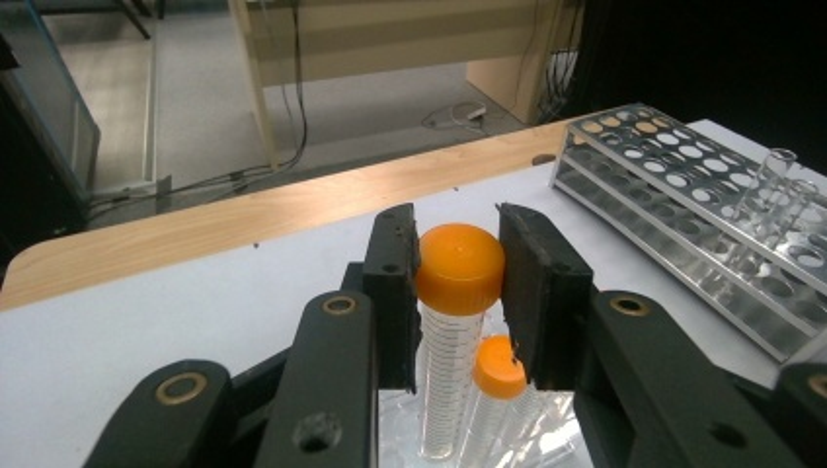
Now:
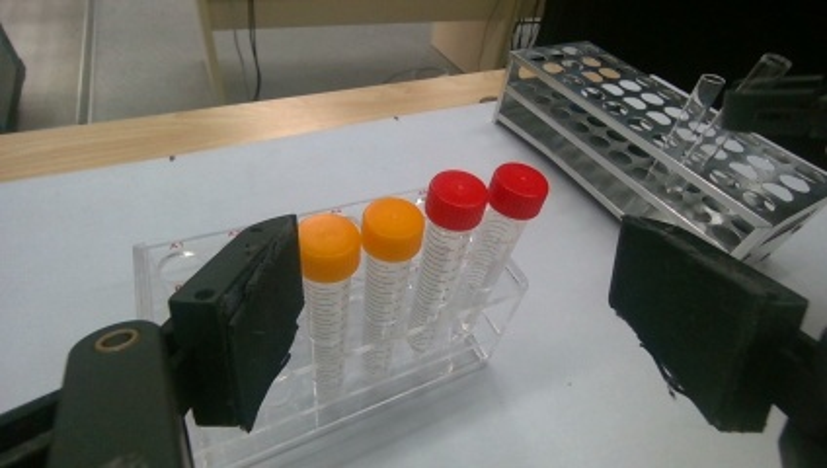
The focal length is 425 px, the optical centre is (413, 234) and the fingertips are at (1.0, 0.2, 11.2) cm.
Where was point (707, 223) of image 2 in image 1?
[790, 298]
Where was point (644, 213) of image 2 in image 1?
[716, 282]
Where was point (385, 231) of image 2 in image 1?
[492, 370]
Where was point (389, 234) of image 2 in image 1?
[496, 374]
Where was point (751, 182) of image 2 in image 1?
out of view
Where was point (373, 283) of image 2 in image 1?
[481, 418]
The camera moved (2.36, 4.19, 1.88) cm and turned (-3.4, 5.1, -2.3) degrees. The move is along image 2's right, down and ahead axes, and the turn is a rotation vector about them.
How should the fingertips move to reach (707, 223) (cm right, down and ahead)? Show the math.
In image 1: (790, 298)
Lens distortion: small
With the camera's turn undone = (790, 298) rotated by (3.4, -5.1, 2.3) degrees = (723, 282)
Shift in y = 282 - 223 = 59 px
Pixels from centre = 282 - 234 = 48 px
Depth = (focal length × move down - pixels from centre × move ahead) / shift = (425 × 4.19 - 48 × 1.88) / 59 = (1780.75 - 90.24) / 59 = 1690.51 / 59 = 28.7 cm
Right of the camera ≈ 20.1 cm
Down from the camera ≈ -0.8 cm
From the fingertips = (right, down, depth) - fingertips = (20.1, -0.8, 28.7) - (1.0, 0.2, 11.2) = (19.1, -1.0, 17.5) cm
Between the fingers? no
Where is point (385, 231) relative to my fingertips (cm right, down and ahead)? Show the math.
In image 1: (492, 370)
Lens distortion: small
With the camera's turn undone = (492, 370) rotated by (3.4, -5.1, 2.3) degrees = (448, 343)
Shift in y = 343 - 231 = 112 px
Pixels from centre = 343 - 234 = 109 px
Depth = (focal length × move down - pixels from centre × move ahead) / shift = (425 × 4.19 - 109 × 1.88) / 112 = (1780.75 - 204.92) / 112 = 1575.83 / 112 = 14.1 cm
Right of the camera = (x - centre x) × depth / focal length = (385 - 413) × 14.1 / 425 = -0.9 cm
Down from the camera = (y - centre y) × depth / focal length = (231 - 234) × 14.1 / 425 = -0.1 cm
From the fingertips = (right, down, depth) - fingertips = (-0.9, -0.1, 14.1) - (1.0, 0.2, 11.2) = (-1.9, -0.3, 2.9) cm
Between the fingers? no
